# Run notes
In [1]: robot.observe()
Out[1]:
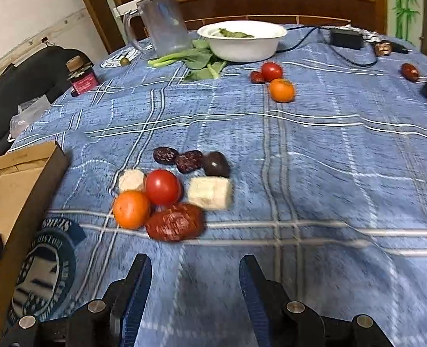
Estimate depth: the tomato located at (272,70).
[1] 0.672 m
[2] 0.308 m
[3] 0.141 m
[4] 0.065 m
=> 2
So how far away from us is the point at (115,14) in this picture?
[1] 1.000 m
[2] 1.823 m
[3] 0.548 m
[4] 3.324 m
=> 1
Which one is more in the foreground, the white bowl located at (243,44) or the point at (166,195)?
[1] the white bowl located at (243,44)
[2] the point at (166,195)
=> 2
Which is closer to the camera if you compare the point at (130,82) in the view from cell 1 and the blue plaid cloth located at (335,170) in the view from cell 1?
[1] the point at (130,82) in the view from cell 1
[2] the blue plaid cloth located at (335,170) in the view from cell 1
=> 2
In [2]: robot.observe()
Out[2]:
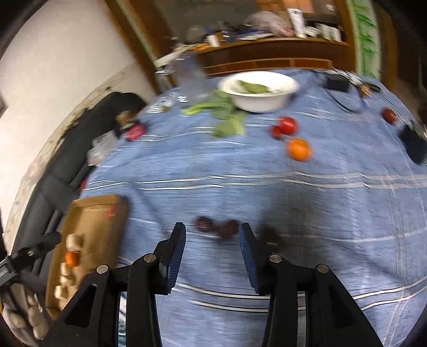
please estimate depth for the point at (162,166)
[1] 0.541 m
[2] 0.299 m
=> 2
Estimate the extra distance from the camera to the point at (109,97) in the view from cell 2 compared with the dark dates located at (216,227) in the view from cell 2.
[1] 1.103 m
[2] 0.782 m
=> 2
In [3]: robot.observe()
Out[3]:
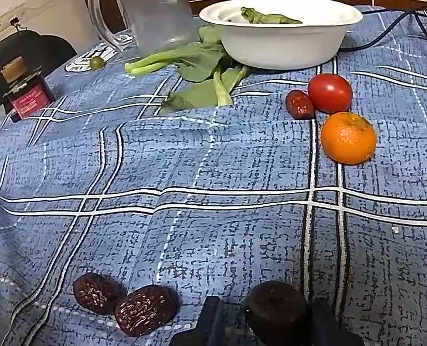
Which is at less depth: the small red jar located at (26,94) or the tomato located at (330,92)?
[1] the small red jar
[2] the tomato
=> 2
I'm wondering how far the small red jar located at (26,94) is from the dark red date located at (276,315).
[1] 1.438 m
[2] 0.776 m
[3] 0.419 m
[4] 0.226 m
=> 3
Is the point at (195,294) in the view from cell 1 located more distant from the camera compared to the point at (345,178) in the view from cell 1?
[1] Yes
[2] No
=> 2
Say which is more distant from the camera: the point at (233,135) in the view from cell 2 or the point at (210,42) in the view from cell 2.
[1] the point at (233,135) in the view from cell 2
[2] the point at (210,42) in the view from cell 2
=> 2
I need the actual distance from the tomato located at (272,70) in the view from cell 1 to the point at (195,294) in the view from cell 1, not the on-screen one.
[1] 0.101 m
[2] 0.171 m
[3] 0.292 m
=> 3
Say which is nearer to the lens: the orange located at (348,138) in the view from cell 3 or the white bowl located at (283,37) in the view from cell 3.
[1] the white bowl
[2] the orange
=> 2
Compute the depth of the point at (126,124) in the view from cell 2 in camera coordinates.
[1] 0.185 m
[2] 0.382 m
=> 2
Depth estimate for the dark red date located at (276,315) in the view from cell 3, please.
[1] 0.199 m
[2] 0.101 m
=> 2
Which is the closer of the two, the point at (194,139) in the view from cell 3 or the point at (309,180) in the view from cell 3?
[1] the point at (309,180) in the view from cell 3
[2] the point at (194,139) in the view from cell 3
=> 1
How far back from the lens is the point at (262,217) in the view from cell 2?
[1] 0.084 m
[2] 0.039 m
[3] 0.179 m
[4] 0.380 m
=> 3
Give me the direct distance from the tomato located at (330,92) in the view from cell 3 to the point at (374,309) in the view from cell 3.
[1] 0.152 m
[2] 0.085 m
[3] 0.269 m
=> 1
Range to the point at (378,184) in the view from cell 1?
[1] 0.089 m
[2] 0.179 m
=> 2
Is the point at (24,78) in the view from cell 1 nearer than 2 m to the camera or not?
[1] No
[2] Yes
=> 2
